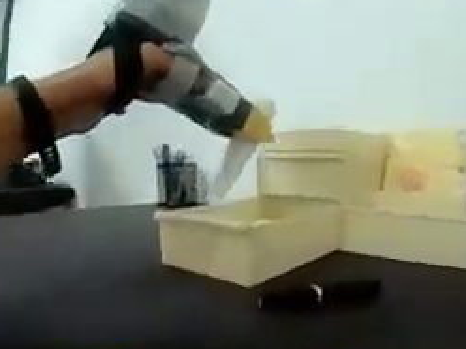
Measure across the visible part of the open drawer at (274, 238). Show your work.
Real size ≈ 21.7 cm
Endpoints: (160, 255), (343, 229)
Apparent size = sqrt((343 - 160)^2 + (255 - 229)^2) = 185 px
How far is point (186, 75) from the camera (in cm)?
29.6
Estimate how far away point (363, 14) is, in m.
0.63
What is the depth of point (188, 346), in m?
0.23
